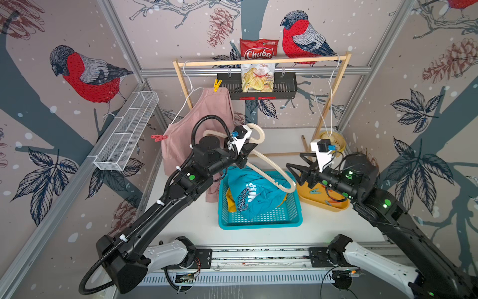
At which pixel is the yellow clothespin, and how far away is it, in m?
(217, 84), 0.782 m
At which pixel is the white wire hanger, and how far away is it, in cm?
(312, 76), 102.1 cm
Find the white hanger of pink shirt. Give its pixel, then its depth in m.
(193, 89), 0.683 m
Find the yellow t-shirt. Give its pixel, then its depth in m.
(231, 198), 0.862 m
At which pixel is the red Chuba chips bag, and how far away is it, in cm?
(256, 78), 87.1 cm
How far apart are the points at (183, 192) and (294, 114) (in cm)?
96.7
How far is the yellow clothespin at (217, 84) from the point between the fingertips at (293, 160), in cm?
45.5
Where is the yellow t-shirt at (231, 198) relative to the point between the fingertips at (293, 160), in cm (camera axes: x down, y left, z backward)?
20.3, 23.2, -24.3
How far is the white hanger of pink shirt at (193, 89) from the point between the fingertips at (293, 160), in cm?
45.0
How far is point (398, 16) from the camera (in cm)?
75.8
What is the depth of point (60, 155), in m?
0.562
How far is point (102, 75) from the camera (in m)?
0.733
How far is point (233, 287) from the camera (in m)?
0.689
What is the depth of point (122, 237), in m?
0.389
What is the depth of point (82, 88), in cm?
64.1
